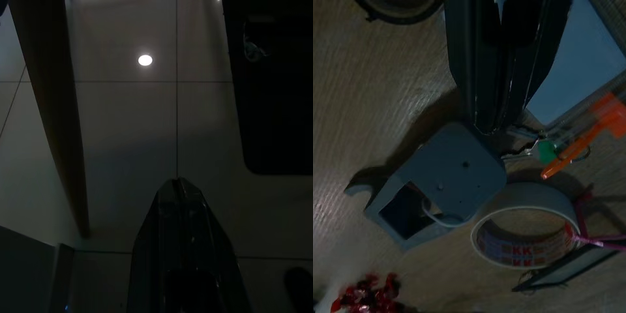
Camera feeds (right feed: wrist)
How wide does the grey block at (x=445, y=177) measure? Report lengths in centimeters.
I'd say 6.0 centimeters.
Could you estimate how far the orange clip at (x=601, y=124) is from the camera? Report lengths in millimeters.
Its depth is about 159 millimeters.
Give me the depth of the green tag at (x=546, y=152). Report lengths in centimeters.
Roughly 17.9 centimeters.
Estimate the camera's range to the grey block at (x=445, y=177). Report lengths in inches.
Roughly 6.8 inches from the viewpoint.
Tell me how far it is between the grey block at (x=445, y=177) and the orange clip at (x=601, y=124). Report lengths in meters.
About 0.103 meters.
